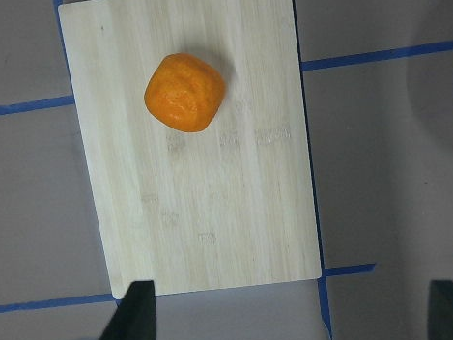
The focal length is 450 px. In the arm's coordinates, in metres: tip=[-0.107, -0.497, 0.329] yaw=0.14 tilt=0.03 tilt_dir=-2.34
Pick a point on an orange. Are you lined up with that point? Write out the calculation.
Orange: pixel (185, 90)
Where the gripper would land: (274, 145)
Offset right in the image ≈ -0.079 m
Offset up in the image ≈ 0.064 m
Image right, in the arm's axes = (cos(yaw), sin(yaw)) = (cos(0.14), sin(0.14)) = (0.990, 0.140)
Image up, in the arm's axes = (-sin(yaw), cos(yaw)) = (-0.140, 0.990)
Move = offset right × image right + offset up × image up = -0.079 × (0.990, 0.140) + 0.064 × (-0.140, 0.990) = (-0.087, 0.052) m
Goal = tip + move = (-0.107, -0.497) + (-0.087, 0.052) = (-0.194, -0.445) m
Distance to move = √((-0.087)² + 0.052²) = 0.101 m
Lined up (within 0.02 m)? 0.101 ≥ 0.02, so no
